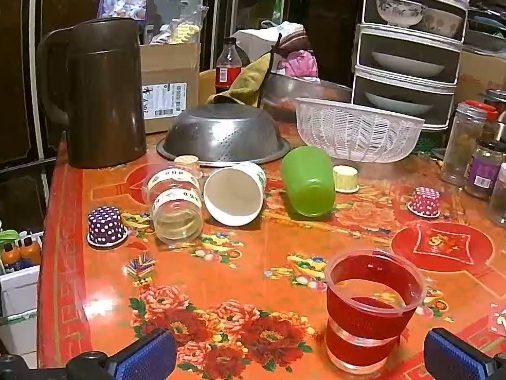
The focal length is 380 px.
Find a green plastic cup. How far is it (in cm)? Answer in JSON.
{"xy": [308, 181], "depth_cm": 46.1}
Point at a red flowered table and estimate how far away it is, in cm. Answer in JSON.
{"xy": [207, 291], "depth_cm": 35.4}
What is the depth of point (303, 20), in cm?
129.4
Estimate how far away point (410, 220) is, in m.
0.519
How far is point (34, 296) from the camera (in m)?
0.984
